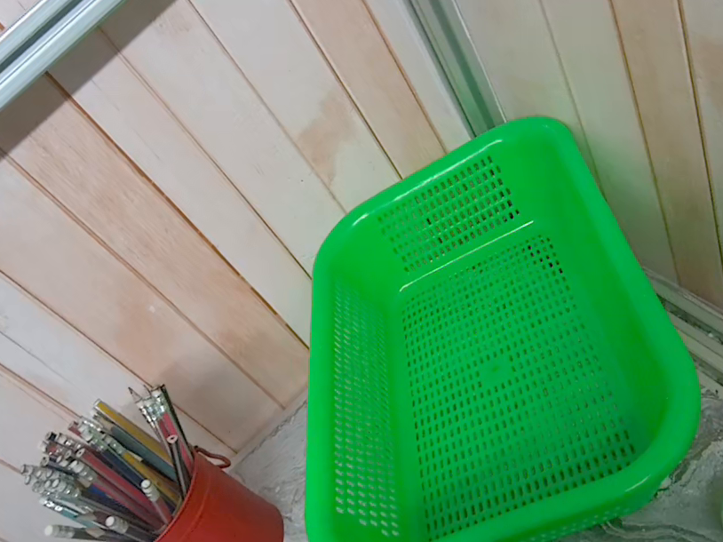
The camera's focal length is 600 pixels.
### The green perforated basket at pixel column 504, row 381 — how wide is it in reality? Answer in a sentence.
I'd say 26.7 centimeters.

